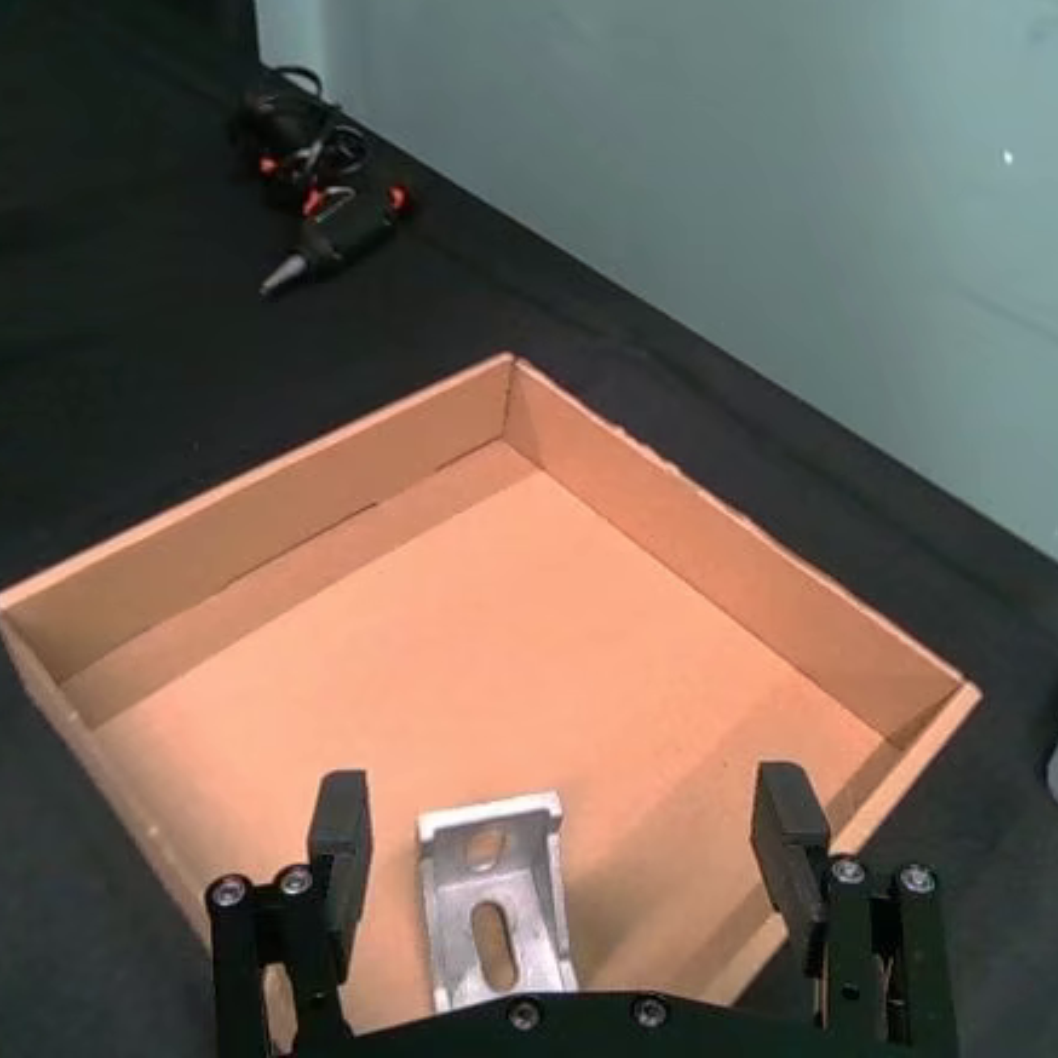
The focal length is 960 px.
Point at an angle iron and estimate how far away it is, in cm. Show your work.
Location: (495, 894)
Opposite edges: (423, 910), (563, 895)
Size in pixels = √((563 - 423)² + (910 - 895)²) = 141 px
Real size ≈ 3.5 cm
Distance = focal length · real size / size in pixels = 960 · 3.5 / 141 = 23.8 cm
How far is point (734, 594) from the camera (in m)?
0.332
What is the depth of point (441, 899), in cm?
24.2
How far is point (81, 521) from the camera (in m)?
0.335
